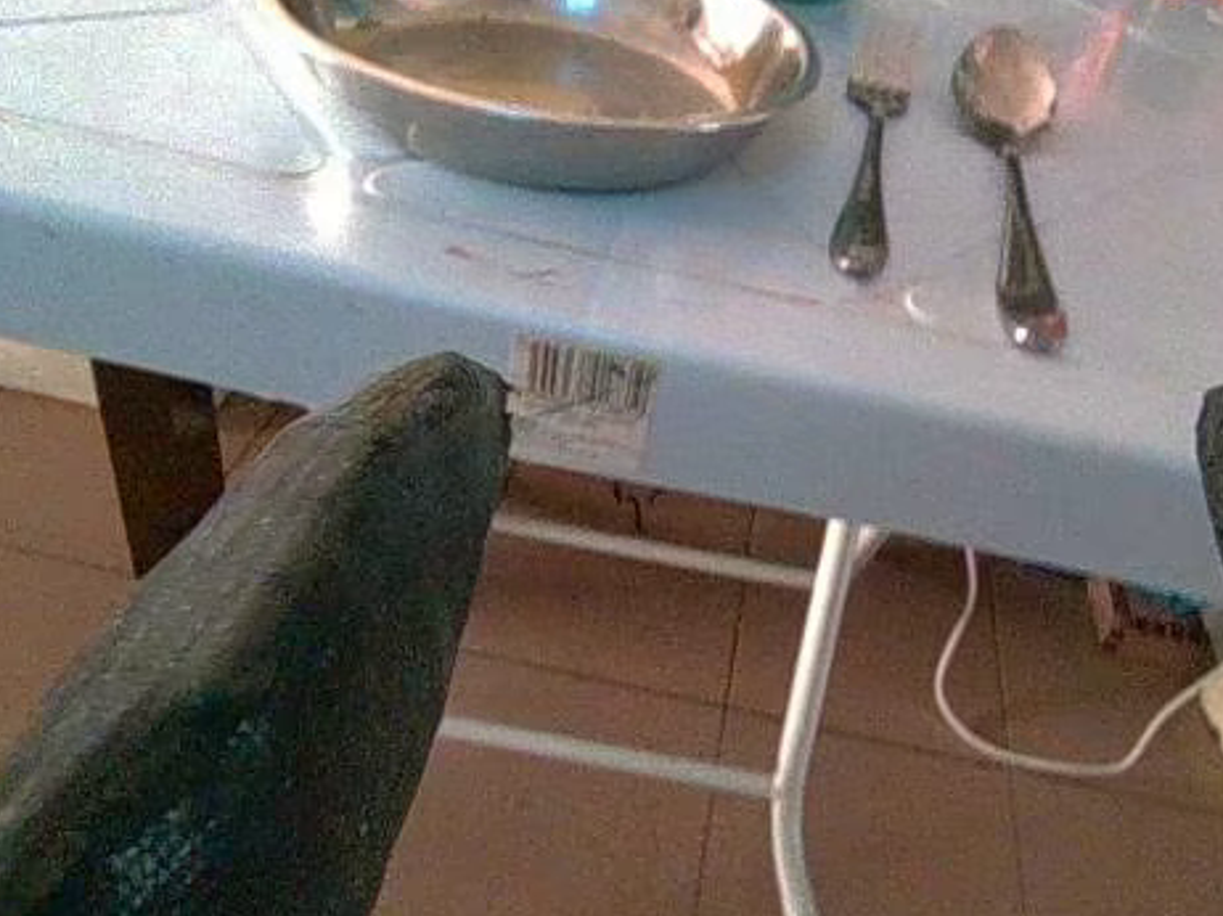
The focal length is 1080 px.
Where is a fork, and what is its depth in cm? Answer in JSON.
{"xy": [880, 83], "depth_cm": 40.2}
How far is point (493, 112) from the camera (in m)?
0.26
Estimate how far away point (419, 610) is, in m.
0.08
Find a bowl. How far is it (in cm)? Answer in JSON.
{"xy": [525, 56], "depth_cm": 35.2}
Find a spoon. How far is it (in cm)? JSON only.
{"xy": [1001, 83], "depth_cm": 39.7}
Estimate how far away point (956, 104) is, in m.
0.40
